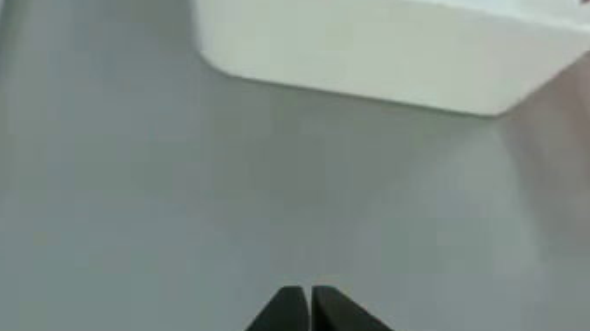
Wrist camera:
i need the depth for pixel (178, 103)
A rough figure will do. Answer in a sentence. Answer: The camera is 28cm from pixel (178, 103).
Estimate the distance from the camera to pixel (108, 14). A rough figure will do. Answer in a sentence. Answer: I'd say 30cm.
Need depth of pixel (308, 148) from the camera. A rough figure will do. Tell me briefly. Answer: Depth: 29cm.
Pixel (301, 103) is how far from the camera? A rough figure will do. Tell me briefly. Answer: Somewhere near 30cm.
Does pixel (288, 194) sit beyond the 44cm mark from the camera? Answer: no
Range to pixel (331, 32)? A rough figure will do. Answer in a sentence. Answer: Pixel (331, 32) sits about 26cm away.
